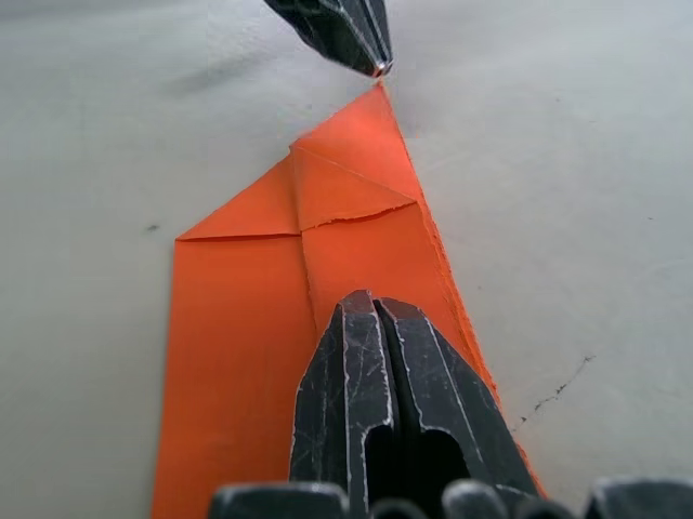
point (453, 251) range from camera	4.9 inches
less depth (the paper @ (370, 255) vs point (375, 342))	point (375, 342)
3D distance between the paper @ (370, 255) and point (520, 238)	1.8 inches
